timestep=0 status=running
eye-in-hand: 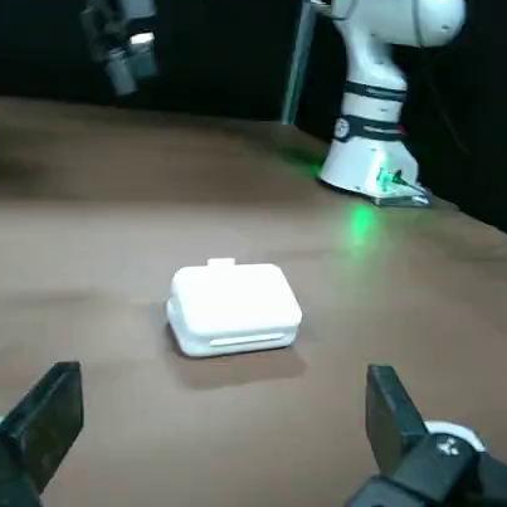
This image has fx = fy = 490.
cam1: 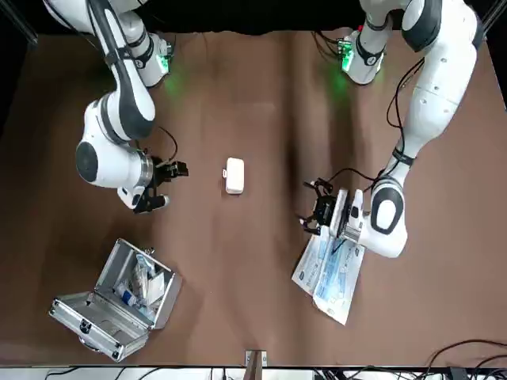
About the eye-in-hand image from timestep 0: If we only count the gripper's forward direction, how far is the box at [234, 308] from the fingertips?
9.9 inches
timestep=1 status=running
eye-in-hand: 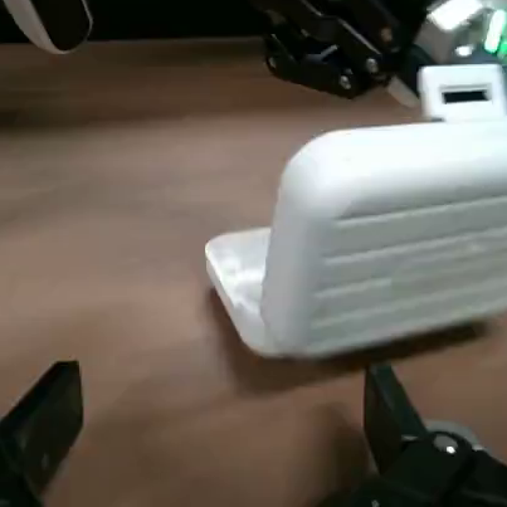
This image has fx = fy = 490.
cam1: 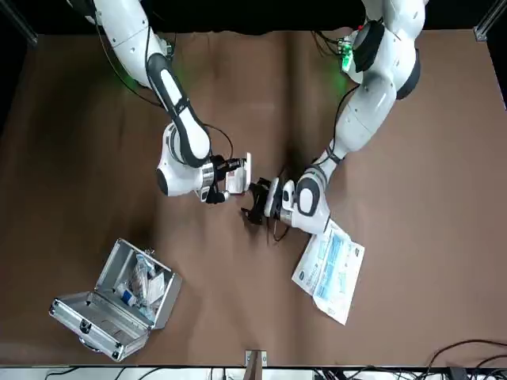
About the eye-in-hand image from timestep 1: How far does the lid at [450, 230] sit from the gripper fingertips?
3.2 inches
